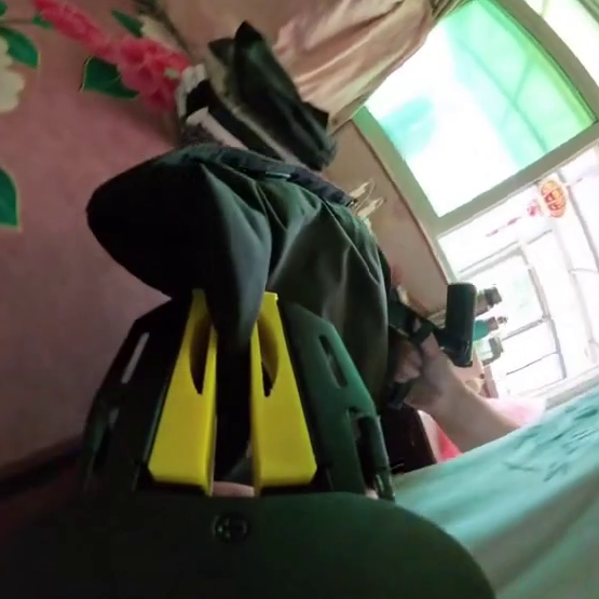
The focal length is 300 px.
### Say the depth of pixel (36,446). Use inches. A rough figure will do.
About 8 inches.

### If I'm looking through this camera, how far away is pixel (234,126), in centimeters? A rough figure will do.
Depth: 59 centimeters.

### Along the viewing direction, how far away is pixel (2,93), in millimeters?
Close to 251 millimeters.

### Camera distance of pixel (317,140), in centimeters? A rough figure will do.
It's 70 centimeters away.

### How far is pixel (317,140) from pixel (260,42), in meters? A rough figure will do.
Estimated: 0.27 meters.

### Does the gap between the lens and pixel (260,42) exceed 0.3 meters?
yes

